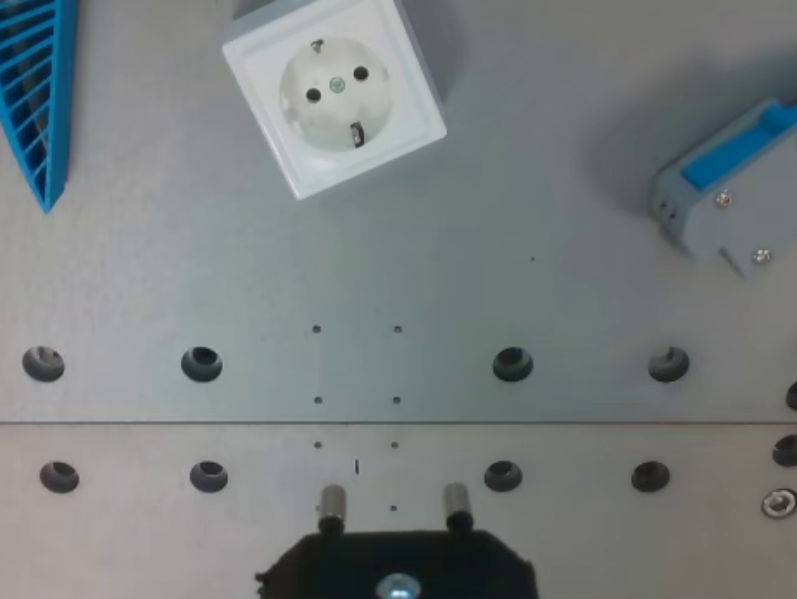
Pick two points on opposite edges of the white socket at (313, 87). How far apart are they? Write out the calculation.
Real span ~ 6.1 cm
Edges: (254, 113), (415, 43)
Apparent span = sqrt((415 - 254)**2 + (113 - 43)**2) = 176 px
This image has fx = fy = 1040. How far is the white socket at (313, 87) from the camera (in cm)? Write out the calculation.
Distance from the camera = focal length * real span / apparent span = 1040 * 6.1 / 176 = 36.0 cm
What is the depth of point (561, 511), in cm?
51.4
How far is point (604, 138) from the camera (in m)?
0.43
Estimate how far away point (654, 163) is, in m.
0.43
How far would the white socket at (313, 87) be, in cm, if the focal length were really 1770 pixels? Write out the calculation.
Distance from the camera = focal length * real span / apparent span = 1770 * 6.1 / 176 = 61.3 cm
